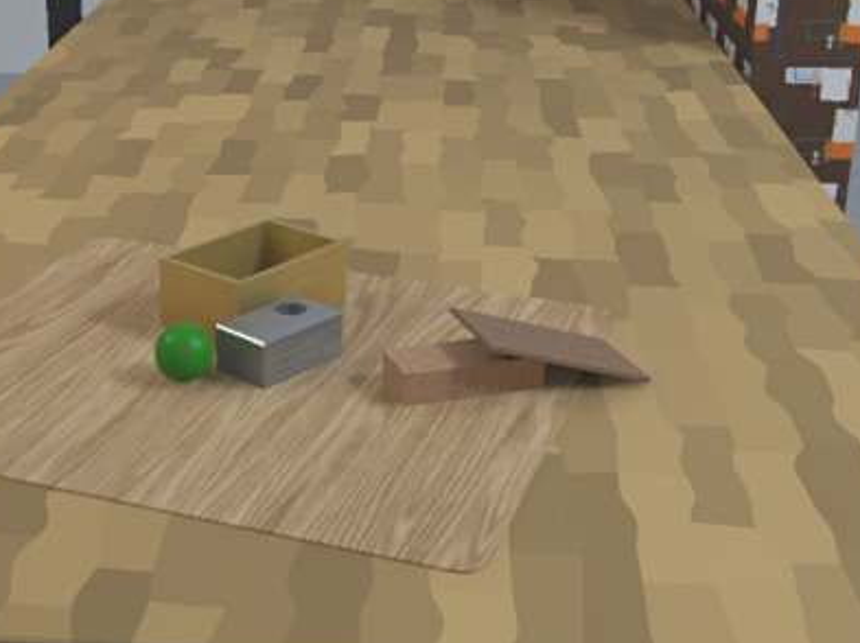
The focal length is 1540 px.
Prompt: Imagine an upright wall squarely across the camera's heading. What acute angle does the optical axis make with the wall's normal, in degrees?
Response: 23 degrees

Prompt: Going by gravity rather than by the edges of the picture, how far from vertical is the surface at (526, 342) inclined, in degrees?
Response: 73 degrees

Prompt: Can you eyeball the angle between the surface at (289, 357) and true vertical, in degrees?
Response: 0 degrees

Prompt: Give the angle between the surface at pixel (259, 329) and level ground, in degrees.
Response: 1 degree

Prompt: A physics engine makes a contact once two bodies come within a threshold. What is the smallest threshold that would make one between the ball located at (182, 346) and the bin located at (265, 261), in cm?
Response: 3.5 centimetres

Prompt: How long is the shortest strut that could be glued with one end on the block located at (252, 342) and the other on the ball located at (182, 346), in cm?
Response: 0.6 centimetres

